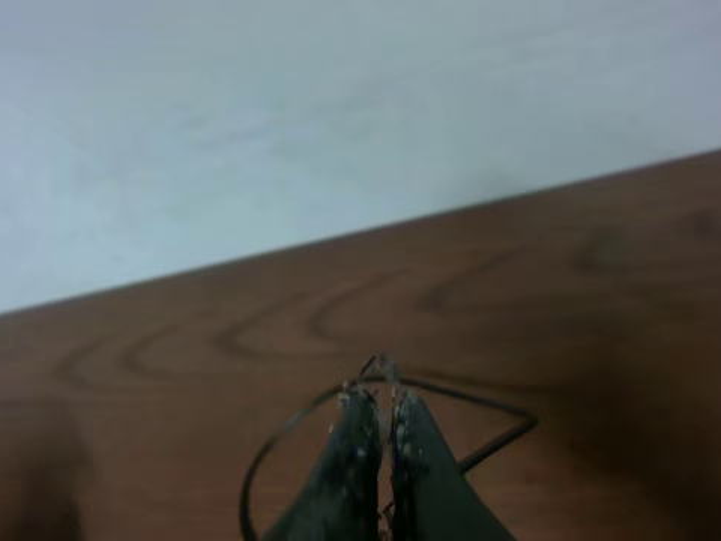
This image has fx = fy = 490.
### Which one is closer to the lens, point (x=427, y=293) or point (x=455, y=436), in this image?
point (x=455, y=436)

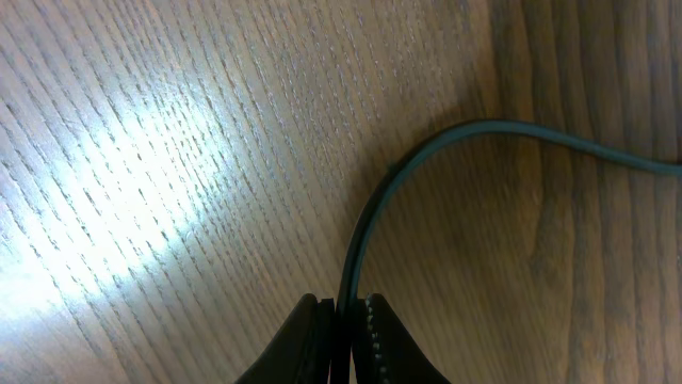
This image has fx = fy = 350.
### Which one is closer to the lens, point (x=6, y=131) or point (x=506, y=308), in this image?
point (x=6, y=131)

